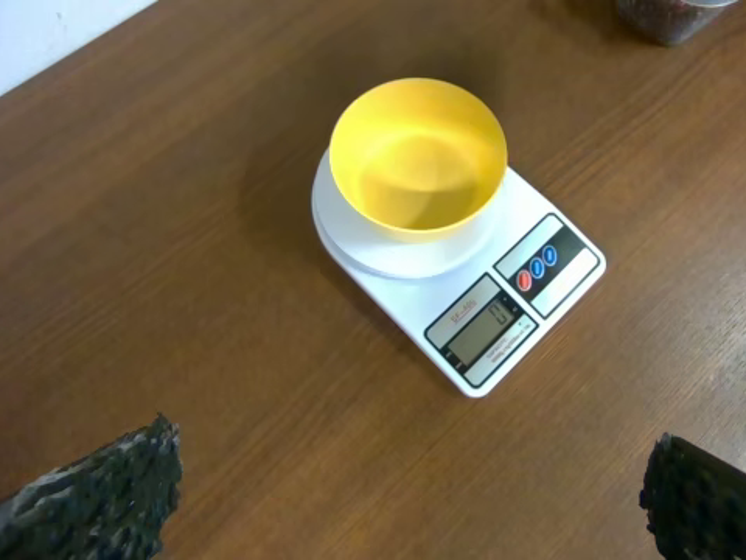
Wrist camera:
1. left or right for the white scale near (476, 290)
I'm going with right.
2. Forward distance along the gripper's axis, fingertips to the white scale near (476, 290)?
Estimated 26.3 centimeters.
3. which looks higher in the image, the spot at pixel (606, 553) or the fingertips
The fingertips are higher in the image.
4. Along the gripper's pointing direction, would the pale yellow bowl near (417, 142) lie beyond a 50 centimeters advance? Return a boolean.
false
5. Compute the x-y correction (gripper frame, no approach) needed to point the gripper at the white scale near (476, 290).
Move the gripper 4.2 centimeters to the right and 9.9 centimeters down.
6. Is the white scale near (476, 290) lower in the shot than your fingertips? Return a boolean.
False.
